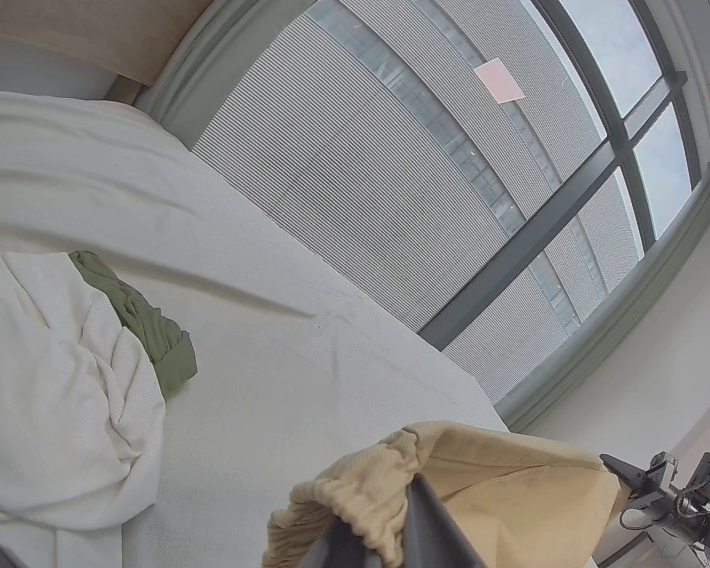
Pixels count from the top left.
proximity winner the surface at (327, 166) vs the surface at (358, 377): the surface at (358, 377)
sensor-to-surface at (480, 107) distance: 109.1 centimeters
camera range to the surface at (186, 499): 15.1 centimeters
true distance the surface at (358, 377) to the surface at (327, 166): 88.6 centimeters
